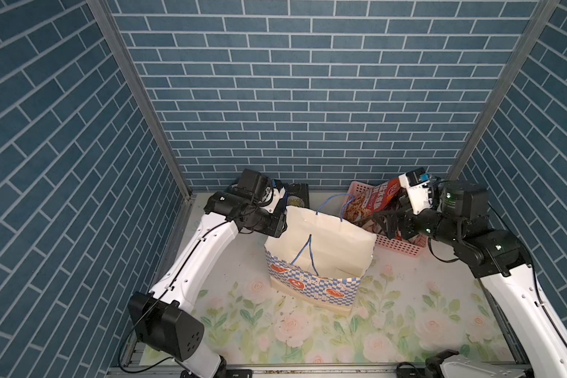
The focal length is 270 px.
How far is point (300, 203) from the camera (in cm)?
117.3
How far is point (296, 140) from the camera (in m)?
1.074
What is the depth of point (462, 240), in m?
0.466
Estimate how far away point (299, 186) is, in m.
1.238
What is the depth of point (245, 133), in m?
1.044
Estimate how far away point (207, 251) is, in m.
0.480
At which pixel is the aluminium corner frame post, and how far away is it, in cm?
(146, 98), 92.0 cm
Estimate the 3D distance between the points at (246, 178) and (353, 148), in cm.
62.7
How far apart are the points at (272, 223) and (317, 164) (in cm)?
54.3
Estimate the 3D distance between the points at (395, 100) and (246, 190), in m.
0.666
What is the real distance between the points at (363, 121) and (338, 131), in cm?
9.9
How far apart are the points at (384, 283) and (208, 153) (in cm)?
85.8
